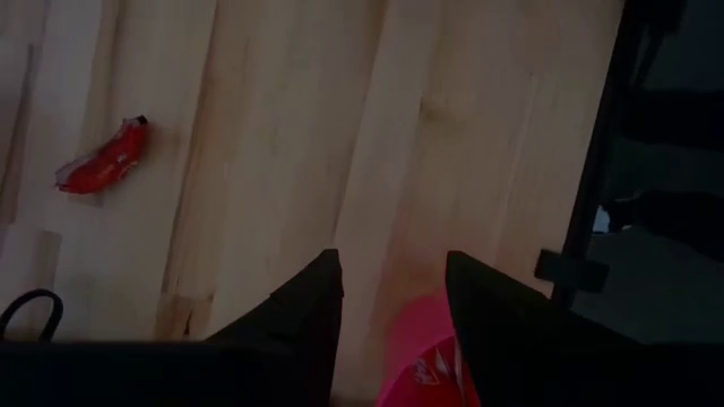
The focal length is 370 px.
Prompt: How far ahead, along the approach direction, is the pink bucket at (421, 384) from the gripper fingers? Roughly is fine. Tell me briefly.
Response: Still 15 centimeters.

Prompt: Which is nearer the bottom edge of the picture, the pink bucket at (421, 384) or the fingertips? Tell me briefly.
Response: The pink bucket at (421, 384) is closer to the bottom edge than the fingertips.

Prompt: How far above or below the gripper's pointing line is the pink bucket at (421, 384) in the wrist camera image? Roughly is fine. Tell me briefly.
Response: You need 19 centimeters down.

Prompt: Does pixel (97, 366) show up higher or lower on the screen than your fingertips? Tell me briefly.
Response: Pixel (97, 366) is lower in the shot.

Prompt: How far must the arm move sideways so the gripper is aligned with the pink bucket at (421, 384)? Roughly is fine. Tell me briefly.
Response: About 4 centimeters to the right.

